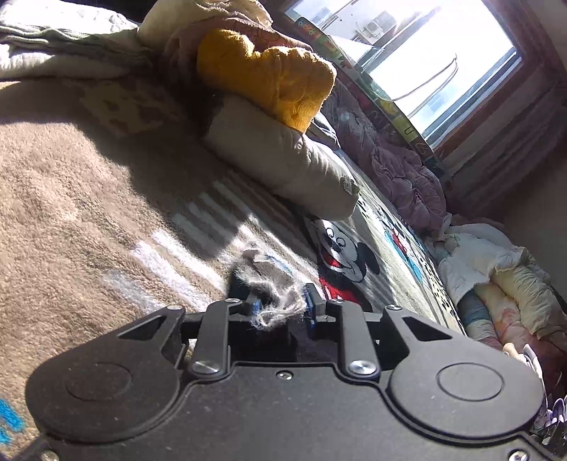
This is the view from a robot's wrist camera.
Looking at the point at x=483, y=108 and the point at x=172, y=290, the camera sits closer to the point at x=172, y=290.
The camera is separated from the point at x=333, y=54 by 4 ft.
The camera is separated from the point at x=425, y=150 by 5 ft.
The point at x=274, y=188 has a depth from the camera of 1 ft.
The distance between the lens and the point at x=420, y=89 is 4 ft.
The straight-line distance between the point at x=274, y=188 and the point at x=425, y=150 is 5 ft.
distance from the point at x=420, y=89 to the point at x=333, y=54 is roughly 2 ft
